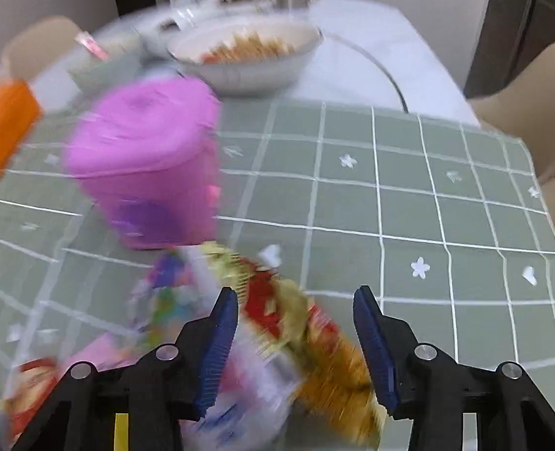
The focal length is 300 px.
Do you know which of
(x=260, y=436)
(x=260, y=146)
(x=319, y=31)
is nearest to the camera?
(x=260, y=436)

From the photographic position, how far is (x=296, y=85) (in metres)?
0.331

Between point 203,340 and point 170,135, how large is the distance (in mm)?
95

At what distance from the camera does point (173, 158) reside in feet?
0.431

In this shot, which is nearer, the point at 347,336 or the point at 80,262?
the point at 347,336

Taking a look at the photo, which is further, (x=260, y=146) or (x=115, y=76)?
(x=115, y=76)

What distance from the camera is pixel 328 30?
470 mm

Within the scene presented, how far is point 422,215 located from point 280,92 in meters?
0.208

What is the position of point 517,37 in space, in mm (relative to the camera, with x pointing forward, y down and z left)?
(828, -840, -1057)

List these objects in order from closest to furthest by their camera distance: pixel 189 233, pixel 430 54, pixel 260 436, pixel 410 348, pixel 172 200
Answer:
pixel 410 348
pixel 260 436
pixel 172 200
pixel 189 233
pixel 430 54

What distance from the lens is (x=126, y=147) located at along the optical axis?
0.130 metres

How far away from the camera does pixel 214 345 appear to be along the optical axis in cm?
8.5

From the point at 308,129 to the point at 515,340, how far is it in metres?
0.248

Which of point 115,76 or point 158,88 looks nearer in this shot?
point 158,88

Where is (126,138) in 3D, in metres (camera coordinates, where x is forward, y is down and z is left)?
(0.132, -0.042, 0.075)

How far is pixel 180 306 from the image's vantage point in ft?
0.500

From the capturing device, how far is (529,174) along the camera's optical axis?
0.763 feet

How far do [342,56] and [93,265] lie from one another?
414mm

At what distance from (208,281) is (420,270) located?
13.4 cm

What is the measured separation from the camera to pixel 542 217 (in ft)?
0.661

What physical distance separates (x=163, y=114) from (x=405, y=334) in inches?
5.68

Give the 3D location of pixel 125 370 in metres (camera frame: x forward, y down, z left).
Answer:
(0.074, 0.043, 0.045)

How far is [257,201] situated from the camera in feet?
0.736
